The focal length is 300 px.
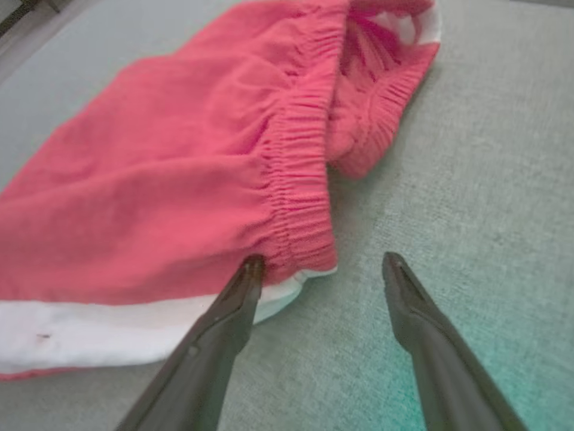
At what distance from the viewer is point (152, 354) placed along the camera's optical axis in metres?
0.12

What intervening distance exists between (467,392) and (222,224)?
86mm

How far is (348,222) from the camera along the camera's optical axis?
0.416 feet

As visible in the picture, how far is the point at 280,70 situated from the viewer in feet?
0.40

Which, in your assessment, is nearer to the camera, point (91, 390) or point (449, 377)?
point (449, 377)

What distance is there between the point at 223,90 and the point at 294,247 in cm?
7.1

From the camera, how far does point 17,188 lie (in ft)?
0.51

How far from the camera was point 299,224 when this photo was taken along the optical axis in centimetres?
10.0

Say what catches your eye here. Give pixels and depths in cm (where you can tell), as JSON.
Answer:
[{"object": "gathered elastic waistband", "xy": [297, 180], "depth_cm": 10.2}, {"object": "red shorts", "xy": [133, 197]}]

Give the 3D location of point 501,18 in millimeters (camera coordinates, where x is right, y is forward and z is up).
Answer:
(126, 165, 116)

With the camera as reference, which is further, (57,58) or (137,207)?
(57,58)

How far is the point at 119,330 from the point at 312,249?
0.287 ft

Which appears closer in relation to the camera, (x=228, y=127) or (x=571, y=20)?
(x=228, y=127)

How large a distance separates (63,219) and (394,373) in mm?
137

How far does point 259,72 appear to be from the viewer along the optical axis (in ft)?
0.40

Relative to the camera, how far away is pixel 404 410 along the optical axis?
8.9 cm

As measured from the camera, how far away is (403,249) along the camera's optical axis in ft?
0.37

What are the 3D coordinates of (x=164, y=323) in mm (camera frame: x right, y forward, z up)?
(-49, 119, -43)
